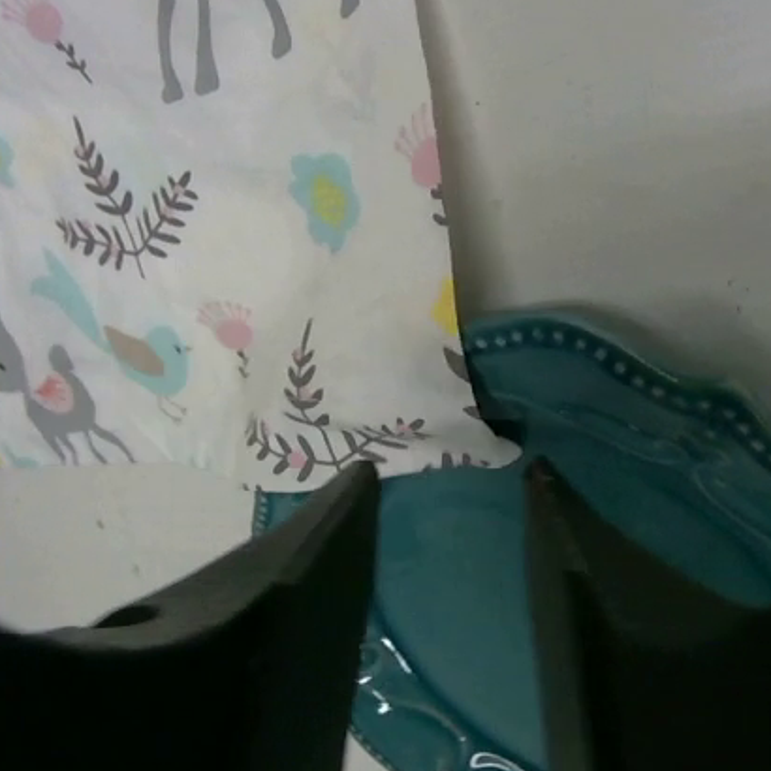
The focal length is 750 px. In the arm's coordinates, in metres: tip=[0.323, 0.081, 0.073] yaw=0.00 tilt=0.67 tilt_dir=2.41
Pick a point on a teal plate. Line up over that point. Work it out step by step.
Teal plate: at (758, 516)
Where the gripper would land: (517, 411)
Gap right in the image ~ 0.054 m
Gap up in the image ~ -0.012 m
Image right, in the arm's axes = (cos(yaw), sin(yaw)) = (cos(0.00), sin(0.00)) = (1.000, 0.000)
Image up, in the arm's axes = (-sin(yaw), cos(yaw)) = (0.000, 1.000)
Move = gap right * image right + gap up * image up = 0.054 * (1.000, 0.000) + (-0.012) * (0.000, 1.000) = (0.054, -0.012) m
New position = tip + move = (0.323, 0.081) + (0.054, -0.012) = (0.377, 0.069) m
Length of the move = sqrt(0.054**2 + (-0.012)**2) = 0.055 m
Lined up already (within 0.02 m)? 0.055 >= 0.02, so no
